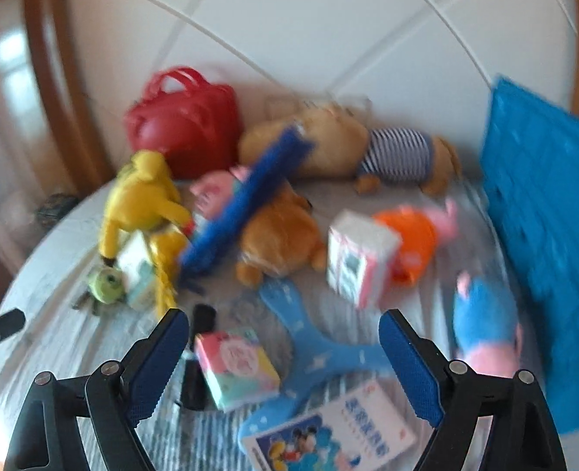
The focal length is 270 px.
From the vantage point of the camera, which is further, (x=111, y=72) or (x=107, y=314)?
(x=111, y=72)

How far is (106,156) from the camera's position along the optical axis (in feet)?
2.516

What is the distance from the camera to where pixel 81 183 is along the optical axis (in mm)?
755

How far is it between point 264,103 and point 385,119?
30.5cm

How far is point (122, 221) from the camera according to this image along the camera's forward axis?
44.5cm

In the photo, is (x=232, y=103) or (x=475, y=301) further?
(x=232, y=103)

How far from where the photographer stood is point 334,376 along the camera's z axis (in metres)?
0.290

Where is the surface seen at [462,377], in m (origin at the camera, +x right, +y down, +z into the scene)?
(0.054, 0.044, 0.062)

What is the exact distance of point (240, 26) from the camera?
481mm

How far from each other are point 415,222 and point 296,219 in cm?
17.7

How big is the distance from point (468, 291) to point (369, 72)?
0.508 m

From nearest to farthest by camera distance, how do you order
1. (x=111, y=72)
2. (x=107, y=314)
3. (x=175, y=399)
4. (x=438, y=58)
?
(x=175, y=399) → (x=107, y=314) → (x=438, y=58) → (x=111, y=72)

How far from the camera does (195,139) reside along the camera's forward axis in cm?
54.6

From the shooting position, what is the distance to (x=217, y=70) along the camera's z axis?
22.35 inches

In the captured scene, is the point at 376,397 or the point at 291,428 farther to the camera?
the point at 376,397

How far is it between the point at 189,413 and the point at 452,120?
2.590ft

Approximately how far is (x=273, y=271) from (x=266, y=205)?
0.099 metres

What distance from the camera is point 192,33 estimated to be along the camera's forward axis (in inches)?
19.61

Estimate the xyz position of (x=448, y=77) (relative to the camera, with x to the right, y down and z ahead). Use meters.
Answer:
(0.379, -0.373, 0.469)

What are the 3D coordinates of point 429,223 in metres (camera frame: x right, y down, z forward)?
(0.216, -0.019, 0.373)

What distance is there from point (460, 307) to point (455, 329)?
0.115 feet

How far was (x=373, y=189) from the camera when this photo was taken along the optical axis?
0.537 meters

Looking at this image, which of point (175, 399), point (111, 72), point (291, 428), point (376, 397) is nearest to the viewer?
point (291, 428)
